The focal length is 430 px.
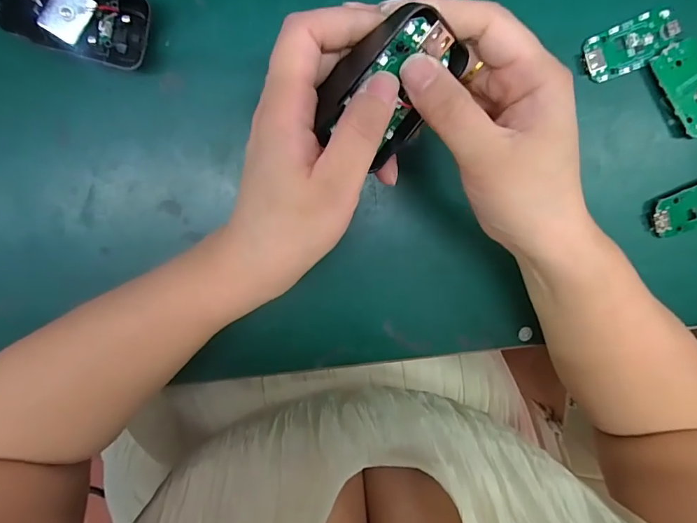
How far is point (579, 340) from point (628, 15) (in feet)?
0.692

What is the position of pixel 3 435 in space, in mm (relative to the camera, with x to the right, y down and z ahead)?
(-165, 83, 203)

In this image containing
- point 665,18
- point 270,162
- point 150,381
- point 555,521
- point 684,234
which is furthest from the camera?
point 684,234

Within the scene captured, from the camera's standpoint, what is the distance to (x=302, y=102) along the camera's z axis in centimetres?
16.9

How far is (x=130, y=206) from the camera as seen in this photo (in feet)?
0.859

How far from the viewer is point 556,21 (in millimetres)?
276

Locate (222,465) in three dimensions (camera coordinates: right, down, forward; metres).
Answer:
(-0.063, 0.101, 0.218)

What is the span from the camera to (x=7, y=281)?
0.259 metres

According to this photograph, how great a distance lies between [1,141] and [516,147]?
29.3 cm

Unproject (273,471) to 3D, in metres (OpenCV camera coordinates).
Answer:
(-0.034, 0.095, 0.198)

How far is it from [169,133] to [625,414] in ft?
1.065

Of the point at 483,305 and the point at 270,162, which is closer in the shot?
the point at 270,162

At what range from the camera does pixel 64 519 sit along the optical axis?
224 mm

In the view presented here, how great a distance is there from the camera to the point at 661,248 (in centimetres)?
30.9

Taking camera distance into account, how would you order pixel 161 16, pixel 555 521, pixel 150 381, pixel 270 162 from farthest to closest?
pixel 161 16 > pixel 150 381 > pixel 555 521 > pixel 270 162

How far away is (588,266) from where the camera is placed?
21.3 centimetres

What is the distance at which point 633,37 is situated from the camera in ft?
0.909

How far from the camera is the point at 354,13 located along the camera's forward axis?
17.4 cm

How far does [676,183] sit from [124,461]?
1.507 ft

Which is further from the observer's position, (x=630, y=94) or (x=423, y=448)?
(x=630, y=94)

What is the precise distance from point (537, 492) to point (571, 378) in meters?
0.103

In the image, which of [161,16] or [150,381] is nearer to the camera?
[150,381]

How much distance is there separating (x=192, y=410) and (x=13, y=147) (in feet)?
0.672
